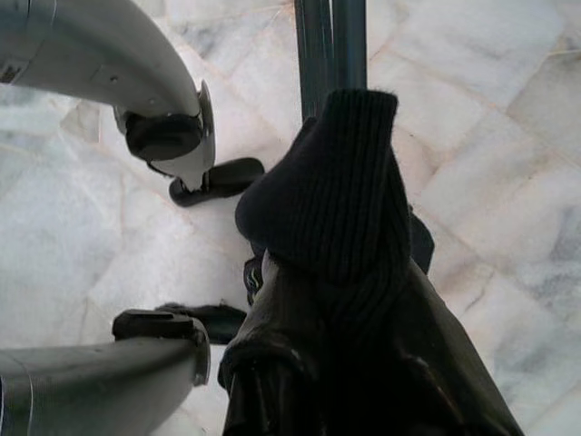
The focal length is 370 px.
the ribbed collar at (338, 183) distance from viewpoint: 62 mm.
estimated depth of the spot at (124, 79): 276 mm.
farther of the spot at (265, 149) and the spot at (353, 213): The spot at (265, 149).
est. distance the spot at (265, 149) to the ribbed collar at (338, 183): 684 mm.
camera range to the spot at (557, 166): 717 mm.
